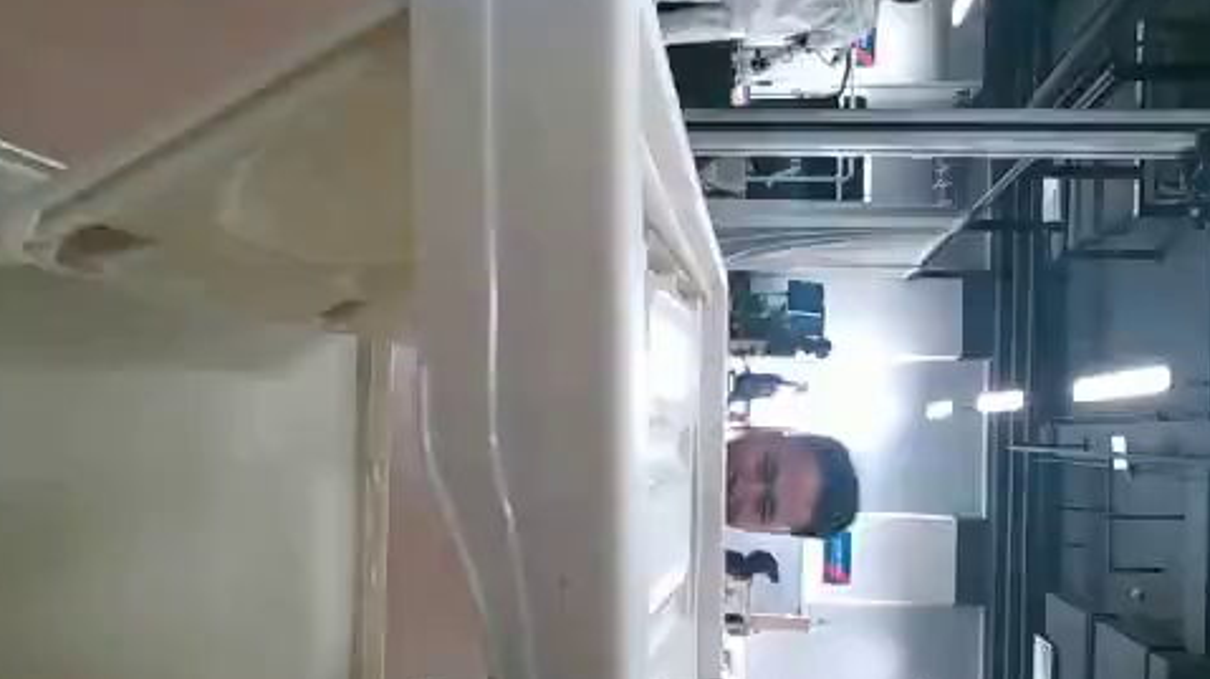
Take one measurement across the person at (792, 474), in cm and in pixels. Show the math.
Real size ≈ 16.5 cm
Edges: (787, 533), (797, 432)
Size in pixels = √((797 - 787)² + (533 - 432)²) = 101 px
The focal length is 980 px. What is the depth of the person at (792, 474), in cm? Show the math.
Distance = focal length × real size / size in pixels = 980 × 16.5 / 101 = 160.1 cm
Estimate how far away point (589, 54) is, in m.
0.120
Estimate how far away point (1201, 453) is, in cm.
468.9
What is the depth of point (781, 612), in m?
6.767
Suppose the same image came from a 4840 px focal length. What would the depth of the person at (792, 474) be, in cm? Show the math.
Distance = focal length × real size / size in pixels = 4840 × 16.5 / 101 = 790.7 cm
